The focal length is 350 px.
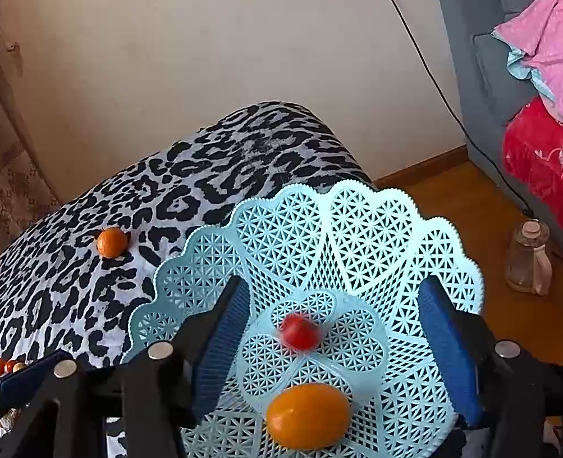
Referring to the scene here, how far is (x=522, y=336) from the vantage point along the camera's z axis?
29.04 inches

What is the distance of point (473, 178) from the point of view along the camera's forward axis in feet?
4.050

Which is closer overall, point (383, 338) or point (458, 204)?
point (383, 338)

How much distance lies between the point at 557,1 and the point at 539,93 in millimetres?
322

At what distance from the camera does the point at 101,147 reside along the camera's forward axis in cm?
119.2

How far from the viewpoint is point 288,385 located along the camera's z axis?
20.5 cm

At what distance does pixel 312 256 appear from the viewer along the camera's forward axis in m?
0.262

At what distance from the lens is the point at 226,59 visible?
3.472 ft

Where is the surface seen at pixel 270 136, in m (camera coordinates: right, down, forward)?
(-0.016, -0.126, 0.462)

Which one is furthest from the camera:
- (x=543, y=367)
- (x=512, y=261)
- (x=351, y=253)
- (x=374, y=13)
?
(x=374, y=13)

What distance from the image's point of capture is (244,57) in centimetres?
105.9

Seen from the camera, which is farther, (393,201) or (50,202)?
(50,202)

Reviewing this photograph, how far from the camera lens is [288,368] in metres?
0.214

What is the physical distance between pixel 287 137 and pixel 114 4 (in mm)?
978

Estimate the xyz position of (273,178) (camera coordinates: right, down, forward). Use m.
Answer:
(-0.010, -0.056, 0.381)

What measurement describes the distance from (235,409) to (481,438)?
14.8cm

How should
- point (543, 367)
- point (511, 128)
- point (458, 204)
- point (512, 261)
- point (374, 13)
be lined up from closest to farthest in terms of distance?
point (543, 367) < point (512, 261) < point (511, 128) < point (374, 13) < point (458, 204)

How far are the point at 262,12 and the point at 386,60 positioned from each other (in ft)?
1.547

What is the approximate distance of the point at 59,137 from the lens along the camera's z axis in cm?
114.4

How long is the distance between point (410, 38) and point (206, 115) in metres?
0.788

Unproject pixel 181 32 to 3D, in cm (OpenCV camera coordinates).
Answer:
(-35.7, -63.8, 98.9)

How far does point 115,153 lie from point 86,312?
103.8 centimetres
